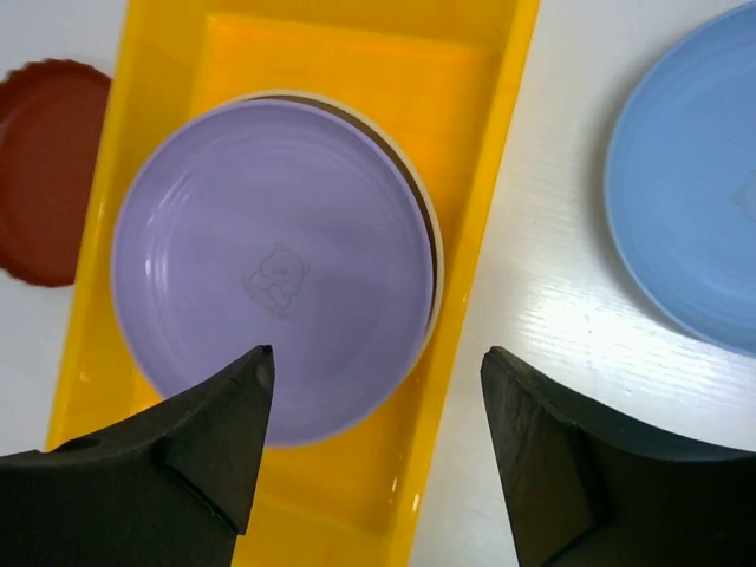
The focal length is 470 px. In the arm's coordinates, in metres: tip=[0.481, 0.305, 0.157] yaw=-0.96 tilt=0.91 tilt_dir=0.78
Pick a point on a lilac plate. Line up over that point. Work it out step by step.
Lilac plate: pixel (275, 266)
Going straight down, the gripper lands at: (420, 335)
Error right in the picture ~ -0.085 m
Error up in the picture ~ 0.040 m
Picture right, in the arm's axes = (cos(yaw), sin(yaw)) = (cos(-0.96), sin(-0.96)) = (0.574, -0.819)
Picture up, in the arm's axes = (-sin(yaw), cos(yaw)) = (0.819, 0.574)
Move = error right * picture right + error up * picture up = -0.085 * (0.574, -0.819) + 0.040 * (0.819, 0.574) = (-0.016, 0.093) m
New position = tip + move = (0.481, 0.305) + (-0.016, 0.093) = (0.465, 0.398) m
Length of the move = sqrt((-0.016)**2 + 0.093**2) = 0.094 m
Lined up to begin with (within 0.02 m)? 0.094 >= 0.02, so no
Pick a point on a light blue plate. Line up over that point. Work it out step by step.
Light blue plate: pixel (697, 200)
Going straight down, the gripper lands at: (420, 335)
Error right in the picture ~ 0.162 m
Error up in the picture ~ 0.077 m
Picture right, in the arm's axes = (cos(yaw), sin(yaw)) = (cos(-0.96), sin(-0.96)) = (0.574, -0.819)
Picture up, in the arm's axes = (-sin(yaw), cos(yaw)) = (0.819, 0.574)
Move = error right * picture right + error up * picture up = 0.162 * (0.574, -0.819) + 0.077 * (0.819, 0.574) = (0.156, -0.088) m
New position = tip + move = (0.481, 0.305) + (0.156, -0.088) = (0.637, 0.217) m
Length of the move = sqrt(0.156**2 + (-0.088)**2) = 0.179 m
Lined up to begin with (within 0.02 m)? 0.179 >= 0.02, so no
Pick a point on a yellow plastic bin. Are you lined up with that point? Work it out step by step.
Yellow plastic bin: pixel (464, 225)
Going straight down, the gripper lands at: (420, 335)
Error right in the picture ~ 0.024 m
Error up in the picture ~ 0.060 m
Picture right, in the arm's axes = (cos(yaw), sin(yaw)) = (cos(-0.96), sin(-0.96)) = (0.574, -0.819)
Picture up, in the arm's axes = (-sin(yaw), cos(yaw)) = (0.819, 0.574)
Move = error right * picture right + error up * picture up = 0.024 * (0.574, -0.819) + 0.060 * (0.819, 0.574) = (0.063, 0.015) m
New position = tip + move = (0.481, 0.305) + (0.063, 0.015) = (0.544, 0.320) m
Length of the move = sqrt(0.063**2 + 0.015**2) = 0.065 m
Lined up (within 0.02 m)? 0.065 >= 0.02, so no
